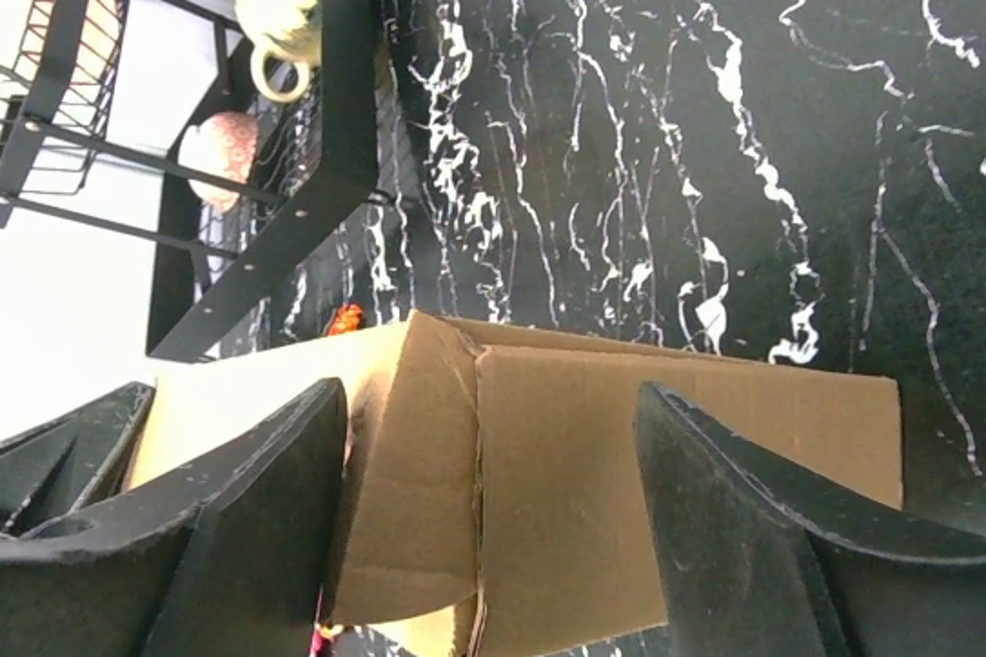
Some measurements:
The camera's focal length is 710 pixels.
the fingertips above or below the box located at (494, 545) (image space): above
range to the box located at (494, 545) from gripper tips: 2.9 cm
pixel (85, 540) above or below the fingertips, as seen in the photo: below
